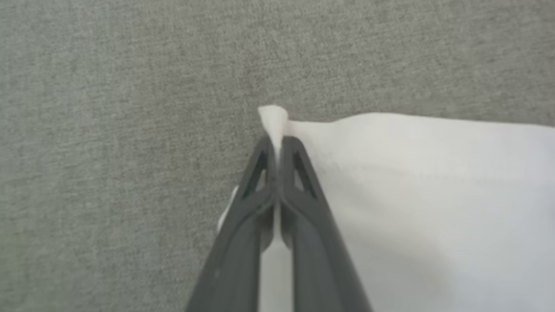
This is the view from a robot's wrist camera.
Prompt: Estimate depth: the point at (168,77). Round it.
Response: 11 centimetres

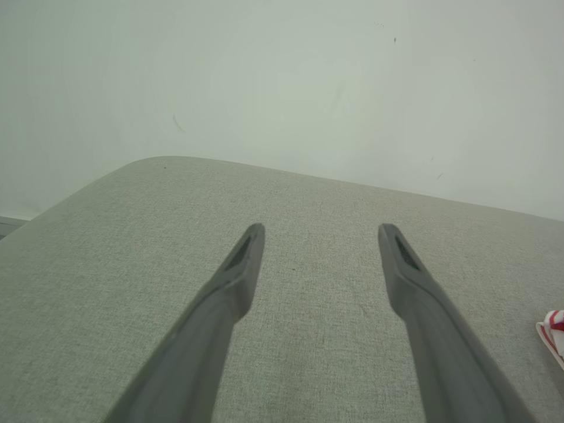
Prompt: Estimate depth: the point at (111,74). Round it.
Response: 56 centimetres

